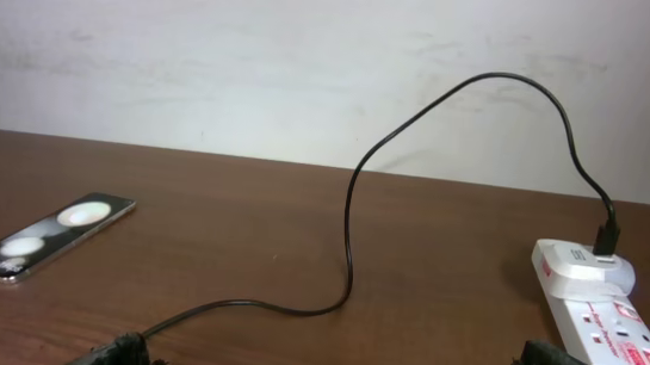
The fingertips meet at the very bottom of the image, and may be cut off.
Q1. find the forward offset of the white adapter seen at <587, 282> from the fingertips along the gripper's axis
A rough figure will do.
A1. The white adapter seen at <587, 282>: 20 centimeters.

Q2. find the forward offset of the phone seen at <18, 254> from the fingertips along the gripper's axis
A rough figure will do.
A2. The phone seen at <18, 254>: 26 centimeters.

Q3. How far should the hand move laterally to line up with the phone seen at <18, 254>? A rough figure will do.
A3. Maybe 32 centimeters left.

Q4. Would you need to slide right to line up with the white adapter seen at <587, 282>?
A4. Yes

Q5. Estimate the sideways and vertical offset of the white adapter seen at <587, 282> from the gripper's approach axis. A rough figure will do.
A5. Move the gripper 21 centimeters right and 12 centimeters down.

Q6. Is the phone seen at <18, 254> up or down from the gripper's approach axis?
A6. For pointing at the phone seen at <18, 254>, the required vertical shift in the gripper frame is down.

